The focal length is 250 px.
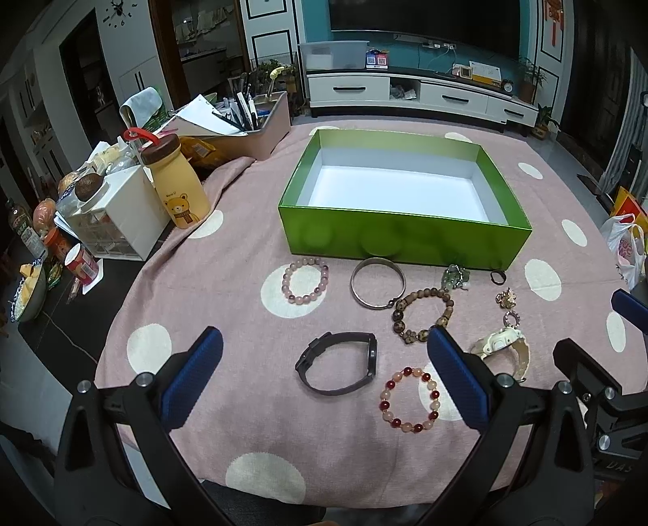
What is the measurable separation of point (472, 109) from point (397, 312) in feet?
6.84

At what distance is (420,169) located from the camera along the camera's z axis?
384 millimetres

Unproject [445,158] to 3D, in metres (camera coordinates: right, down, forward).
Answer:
(0.201, -0.162, 0.355)

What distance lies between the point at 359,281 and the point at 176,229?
296 mm

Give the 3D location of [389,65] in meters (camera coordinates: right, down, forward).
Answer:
(0.541, -1.578, 1.560)

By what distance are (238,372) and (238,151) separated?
1.320ft

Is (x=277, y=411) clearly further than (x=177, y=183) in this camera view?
No

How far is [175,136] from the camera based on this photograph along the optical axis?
0.890 feet

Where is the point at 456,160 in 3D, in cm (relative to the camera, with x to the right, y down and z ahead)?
(22.1, -16.1, 35.1)

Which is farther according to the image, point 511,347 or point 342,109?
point 342,109

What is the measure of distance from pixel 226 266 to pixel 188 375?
236mm

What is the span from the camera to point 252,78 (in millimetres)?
440

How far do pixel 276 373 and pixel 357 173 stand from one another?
32.6 centimetres

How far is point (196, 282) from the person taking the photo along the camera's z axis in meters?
0.28

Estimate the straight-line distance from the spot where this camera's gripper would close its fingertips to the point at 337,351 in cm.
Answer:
10.4

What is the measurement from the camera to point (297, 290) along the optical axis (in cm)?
26.5

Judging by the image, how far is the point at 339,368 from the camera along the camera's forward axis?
0.21 m

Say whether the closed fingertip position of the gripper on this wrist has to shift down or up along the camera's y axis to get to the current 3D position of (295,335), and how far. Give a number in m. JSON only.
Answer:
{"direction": "down", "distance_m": 0.042}

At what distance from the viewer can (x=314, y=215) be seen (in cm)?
24.3

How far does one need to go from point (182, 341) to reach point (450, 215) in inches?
14.93

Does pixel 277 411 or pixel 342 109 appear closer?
pixel 277 411

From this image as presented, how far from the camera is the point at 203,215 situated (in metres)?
0.36

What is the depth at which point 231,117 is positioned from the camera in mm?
433

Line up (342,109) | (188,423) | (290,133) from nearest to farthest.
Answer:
(188,423)
(290,133)
(342,109)

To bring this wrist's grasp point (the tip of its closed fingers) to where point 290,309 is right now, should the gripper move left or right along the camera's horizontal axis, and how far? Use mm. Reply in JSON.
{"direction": "left", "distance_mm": 34}

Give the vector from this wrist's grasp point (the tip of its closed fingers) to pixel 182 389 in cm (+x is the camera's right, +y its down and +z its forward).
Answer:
(-4.8, 1.1, -6.4)

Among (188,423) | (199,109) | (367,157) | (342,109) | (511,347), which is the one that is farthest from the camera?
(342,109)
